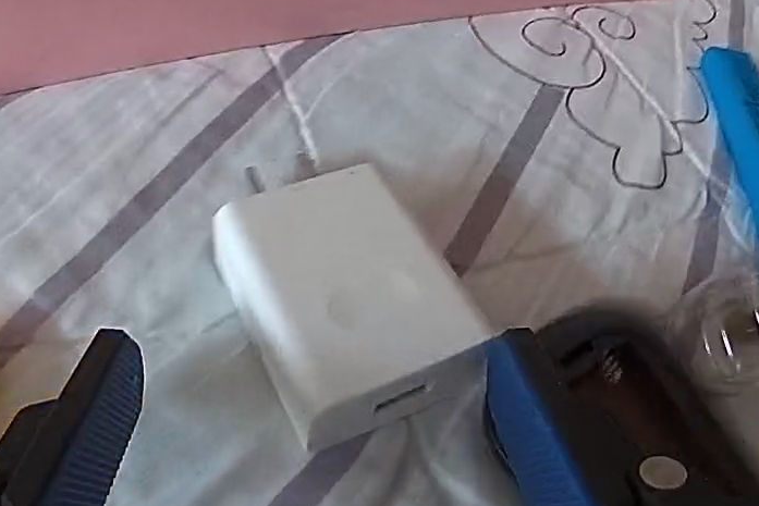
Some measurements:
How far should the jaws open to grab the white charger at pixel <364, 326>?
39 mm
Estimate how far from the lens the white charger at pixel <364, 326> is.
117 mm
